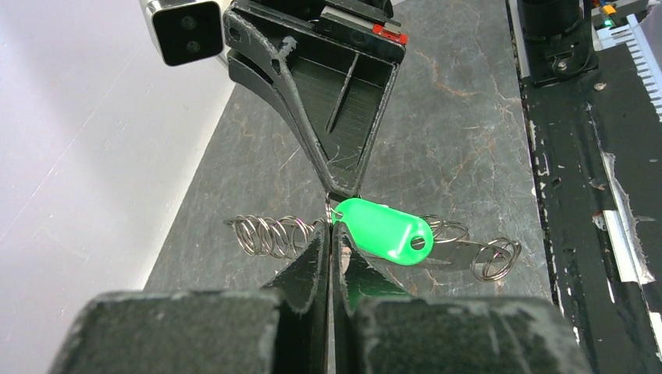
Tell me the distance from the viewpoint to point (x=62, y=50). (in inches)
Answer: 25.6 inches.
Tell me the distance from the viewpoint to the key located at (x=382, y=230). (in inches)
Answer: 5.7 inches.
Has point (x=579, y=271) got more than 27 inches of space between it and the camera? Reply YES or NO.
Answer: NO.
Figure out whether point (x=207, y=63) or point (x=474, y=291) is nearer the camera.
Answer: Point (x=474, y=291).
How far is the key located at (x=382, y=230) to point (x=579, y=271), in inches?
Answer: 10.5 inches.
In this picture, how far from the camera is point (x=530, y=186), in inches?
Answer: 14.6 inches.
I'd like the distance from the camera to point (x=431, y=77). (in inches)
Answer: 21.7 inches.
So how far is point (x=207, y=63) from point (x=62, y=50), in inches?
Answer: 13.7 inches.
